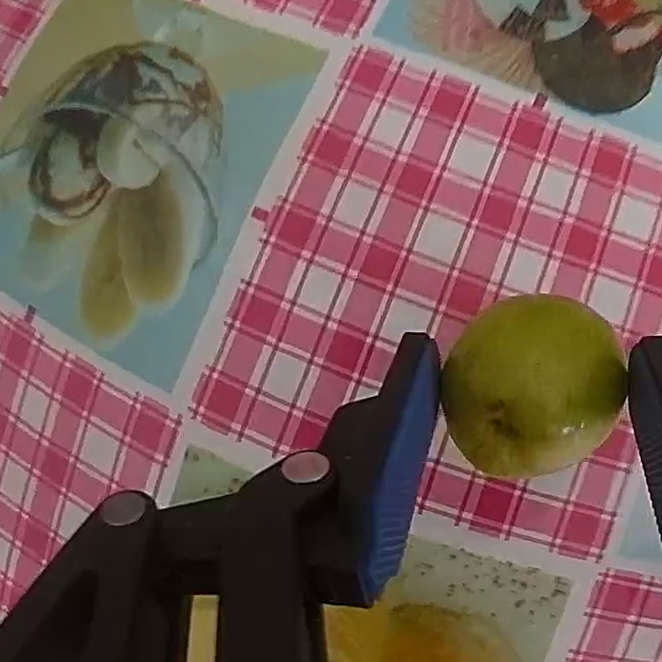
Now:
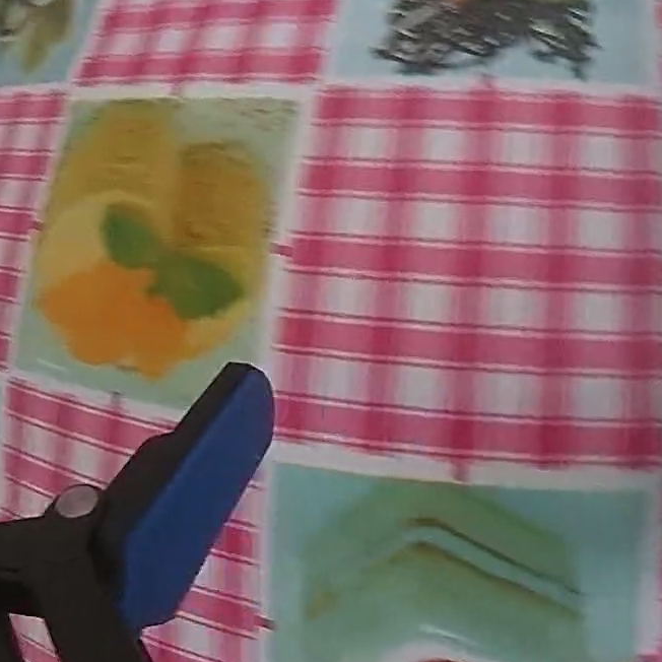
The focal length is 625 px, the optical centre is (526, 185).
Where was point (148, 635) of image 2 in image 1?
out of view
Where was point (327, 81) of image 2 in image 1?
[612, 565]
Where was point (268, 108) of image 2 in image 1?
[528, 580]
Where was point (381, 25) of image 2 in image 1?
out of view
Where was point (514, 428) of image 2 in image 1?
out of view
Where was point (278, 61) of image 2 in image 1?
[550, 518]
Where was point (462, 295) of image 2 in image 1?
out of view
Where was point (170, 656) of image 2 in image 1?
out of view
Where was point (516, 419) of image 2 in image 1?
out of view
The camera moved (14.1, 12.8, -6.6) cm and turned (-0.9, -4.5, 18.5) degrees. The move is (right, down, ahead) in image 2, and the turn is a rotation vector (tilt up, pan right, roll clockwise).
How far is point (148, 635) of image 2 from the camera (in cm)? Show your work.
In image 1: out of view, so can't triangulate
Depth: about 14.1 cm
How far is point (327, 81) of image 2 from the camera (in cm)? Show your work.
In image 1: (612, 565)
Lens distortion: too large to triangulate
Depth: about 21.7 cm
